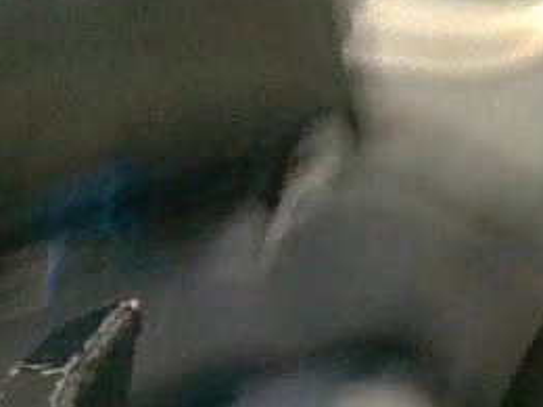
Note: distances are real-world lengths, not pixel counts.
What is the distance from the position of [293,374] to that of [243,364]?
0.028 m

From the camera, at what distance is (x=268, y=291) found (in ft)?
1.287

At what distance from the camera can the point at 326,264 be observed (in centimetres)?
38.7

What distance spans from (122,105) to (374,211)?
120 millimetres

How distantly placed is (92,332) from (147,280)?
0.287 meters

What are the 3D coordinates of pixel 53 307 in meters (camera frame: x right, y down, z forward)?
(-0.094, 0.045, 0.366)

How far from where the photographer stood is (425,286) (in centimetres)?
36.6

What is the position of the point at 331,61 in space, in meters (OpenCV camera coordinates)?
(0.028, -0.067, 0.401)

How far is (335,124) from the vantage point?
406 millimetres

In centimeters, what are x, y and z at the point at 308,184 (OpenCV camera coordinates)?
(1.6, -0.8, 38.2)

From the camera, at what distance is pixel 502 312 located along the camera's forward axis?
12.78 inches

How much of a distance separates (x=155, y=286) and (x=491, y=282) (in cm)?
14.7

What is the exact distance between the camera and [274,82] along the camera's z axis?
15.58 inches

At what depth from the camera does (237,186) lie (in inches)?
15.35

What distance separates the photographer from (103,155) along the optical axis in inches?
14.92

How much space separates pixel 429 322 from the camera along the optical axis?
37.2 cm

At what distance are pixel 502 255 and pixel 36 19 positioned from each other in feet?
0.685
